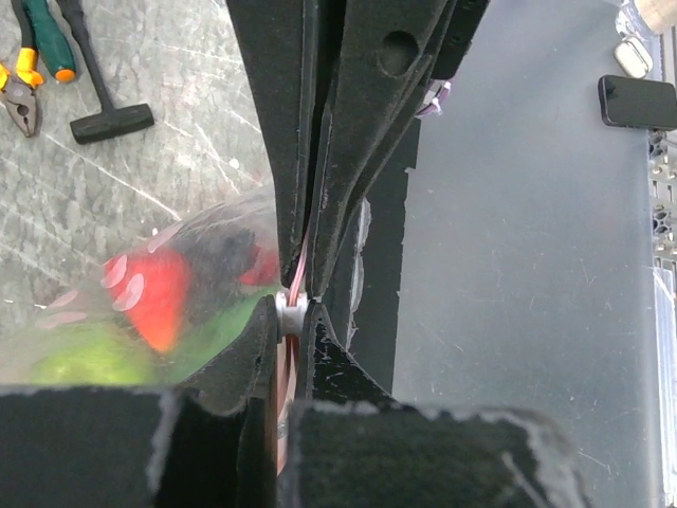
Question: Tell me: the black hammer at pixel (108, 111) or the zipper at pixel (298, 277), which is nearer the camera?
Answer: zipper

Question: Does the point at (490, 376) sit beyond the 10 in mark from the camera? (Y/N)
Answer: Y

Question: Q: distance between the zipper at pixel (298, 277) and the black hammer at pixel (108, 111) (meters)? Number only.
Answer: 0.372

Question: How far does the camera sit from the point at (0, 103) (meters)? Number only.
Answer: 0.400

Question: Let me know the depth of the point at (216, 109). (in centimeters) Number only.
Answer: 47.2

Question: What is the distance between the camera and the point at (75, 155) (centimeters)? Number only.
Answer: 41.5

